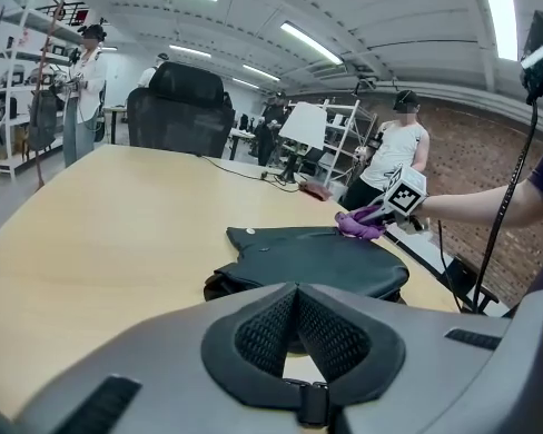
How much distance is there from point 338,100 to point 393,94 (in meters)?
1.257

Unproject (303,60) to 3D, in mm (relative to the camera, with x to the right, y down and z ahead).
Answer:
(611, -3559, 2870)

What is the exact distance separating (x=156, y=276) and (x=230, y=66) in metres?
5.986

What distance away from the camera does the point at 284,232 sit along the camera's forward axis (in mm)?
380

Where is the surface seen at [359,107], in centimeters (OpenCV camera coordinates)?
(152.8, -194.8, 235.8)

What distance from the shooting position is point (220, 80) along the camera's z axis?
0.670 metres

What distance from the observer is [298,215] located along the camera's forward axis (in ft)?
1.652

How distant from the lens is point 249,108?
4.541 m

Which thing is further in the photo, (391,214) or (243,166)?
(243,166)

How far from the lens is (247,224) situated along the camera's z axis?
0.384m

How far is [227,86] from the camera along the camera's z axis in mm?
4230

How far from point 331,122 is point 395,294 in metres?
3.504

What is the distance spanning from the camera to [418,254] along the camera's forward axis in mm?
1921

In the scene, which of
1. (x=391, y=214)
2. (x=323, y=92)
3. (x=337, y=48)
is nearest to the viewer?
(x=391, y=214)

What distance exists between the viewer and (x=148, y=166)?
493mm

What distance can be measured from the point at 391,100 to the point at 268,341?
3.727m

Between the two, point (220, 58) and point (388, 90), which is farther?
point (220, 58)

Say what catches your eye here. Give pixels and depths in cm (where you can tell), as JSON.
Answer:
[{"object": "backpack", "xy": [312, 258]}, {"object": "cloth", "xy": [362, 220], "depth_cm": 41.3}]
